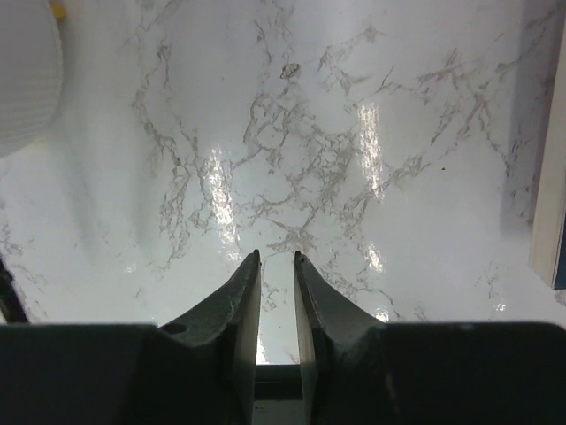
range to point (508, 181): 21.7 cm
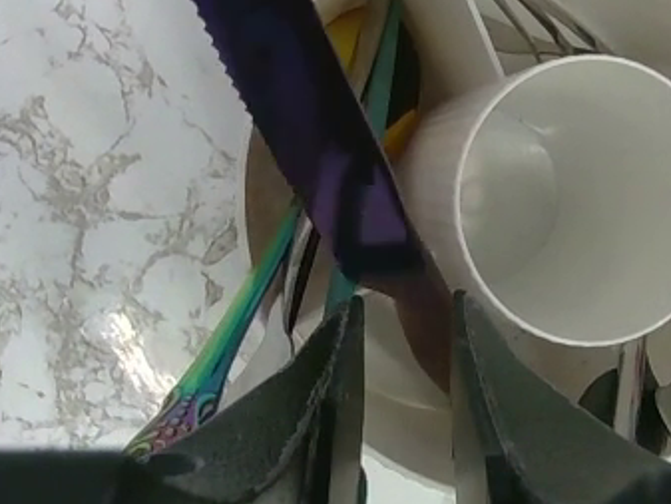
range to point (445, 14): 19.3 cm
